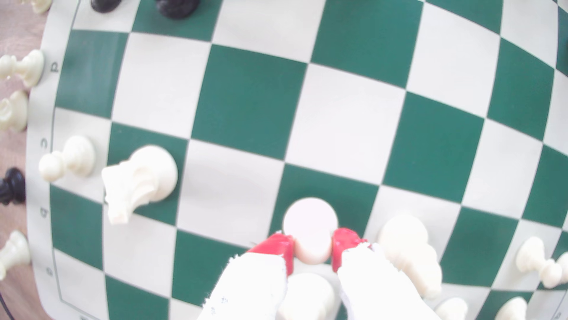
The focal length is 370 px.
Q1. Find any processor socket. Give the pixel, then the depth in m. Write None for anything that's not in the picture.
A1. None

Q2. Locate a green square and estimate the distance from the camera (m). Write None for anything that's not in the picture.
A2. <350, 187>, 0.138 m

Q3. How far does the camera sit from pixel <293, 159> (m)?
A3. ~0.136 m

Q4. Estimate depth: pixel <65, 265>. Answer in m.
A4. ~0.151 m

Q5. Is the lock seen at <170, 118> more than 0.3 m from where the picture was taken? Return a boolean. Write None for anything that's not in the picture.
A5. None

